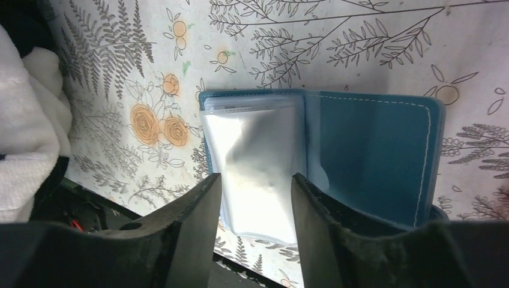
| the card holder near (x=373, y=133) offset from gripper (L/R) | Right: 5.5 centimeters |
